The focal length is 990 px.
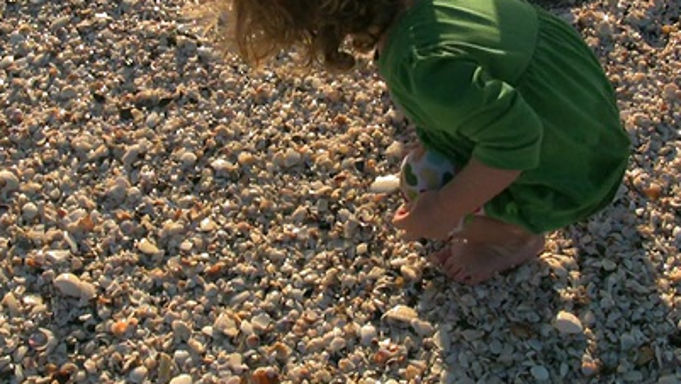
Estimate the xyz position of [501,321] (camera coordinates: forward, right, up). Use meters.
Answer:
(2.44, 0.40, -0.32)

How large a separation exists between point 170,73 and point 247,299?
85 centimetres

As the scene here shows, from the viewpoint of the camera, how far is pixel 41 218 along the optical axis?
108 inches

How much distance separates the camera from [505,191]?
7.32ft

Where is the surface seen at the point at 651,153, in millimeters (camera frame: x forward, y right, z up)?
(2744, 868, 107)

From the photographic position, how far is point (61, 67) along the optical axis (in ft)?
10.1

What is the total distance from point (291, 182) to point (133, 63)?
69 centimetres

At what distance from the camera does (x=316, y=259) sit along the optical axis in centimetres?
261

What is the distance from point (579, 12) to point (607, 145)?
3.28 ft

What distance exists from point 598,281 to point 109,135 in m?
1.44

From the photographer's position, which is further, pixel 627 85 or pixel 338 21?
pixel 627 85

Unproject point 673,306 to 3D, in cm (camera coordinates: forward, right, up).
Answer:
(244, 82, -28)

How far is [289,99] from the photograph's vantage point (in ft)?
9.70

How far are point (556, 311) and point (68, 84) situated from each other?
5.28ft

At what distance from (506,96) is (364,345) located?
0.84m

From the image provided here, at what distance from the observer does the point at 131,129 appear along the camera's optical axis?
114 inches

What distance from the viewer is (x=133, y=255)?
2.64 metres

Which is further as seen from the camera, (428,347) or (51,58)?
(51,58)

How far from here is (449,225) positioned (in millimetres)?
2182

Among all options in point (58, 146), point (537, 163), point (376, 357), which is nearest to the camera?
point (537, 163)

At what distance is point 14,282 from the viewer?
102 inches

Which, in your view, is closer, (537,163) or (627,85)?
(537,163)

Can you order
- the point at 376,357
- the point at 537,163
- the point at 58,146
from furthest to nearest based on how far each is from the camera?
the point at 58,146 > the point at 376,357 > the point at 537,163
